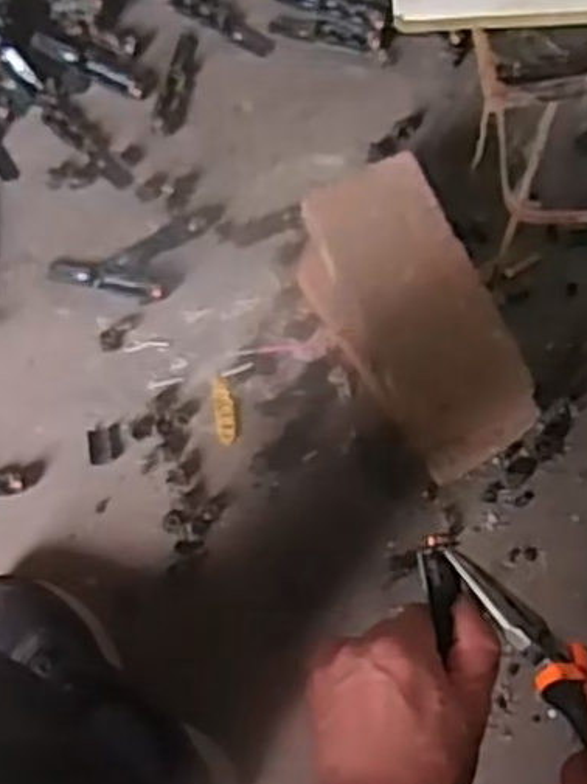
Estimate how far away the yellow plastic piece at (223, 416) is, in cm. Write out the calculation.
Opposite edges: (221, 377), (228, 446)
Physical span ≈ 6.0 cm
Span in the image = √((228 - 221)² + (446 - 377)²) = 69 px
Focal length ≈ 1010 px
Distance from the camera = focal length · physical span / span in the image = 1010 · 6.0 / 69 = 87.8 cm
